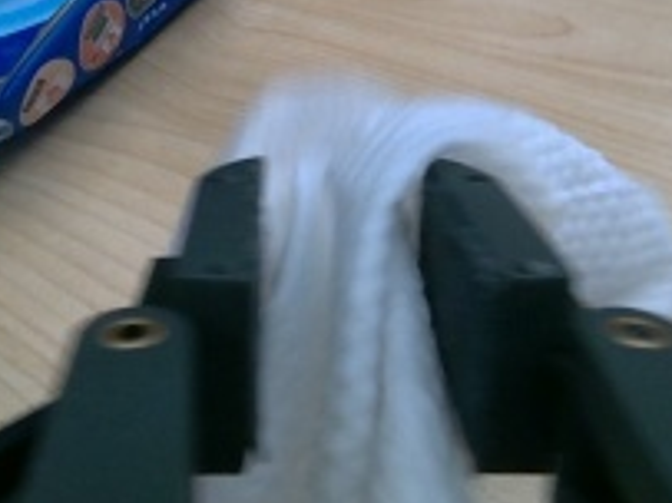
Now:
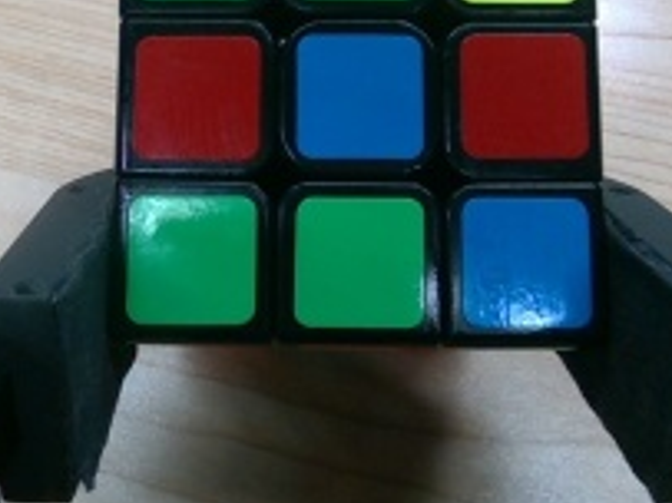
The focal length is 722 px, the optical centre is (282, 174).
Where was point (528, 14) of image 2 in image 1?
out of view
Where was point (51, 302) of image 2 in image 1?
on the gripper
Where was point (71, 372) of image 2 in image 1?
on the gripper
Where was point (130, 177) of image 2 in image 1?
moved
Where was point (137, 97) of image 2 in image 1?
moved
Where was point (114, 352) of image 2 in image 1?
on the gripper
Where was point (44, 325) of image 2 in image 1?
on the gripper
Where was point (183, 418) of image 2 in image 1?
out of view
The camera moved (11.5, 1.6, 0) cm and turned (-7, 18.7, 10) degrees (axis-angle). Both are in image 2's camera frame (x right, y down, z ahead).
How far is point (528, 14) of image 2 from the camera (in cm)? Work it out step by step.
In image 1: out of view, so can't triangulate
Depth ≈ 8.1 cm
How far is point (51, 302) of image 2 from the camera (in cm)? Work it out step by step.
In image 1: it moves with the camera, so can't triangulate
Depth ≈ 6.5 cm
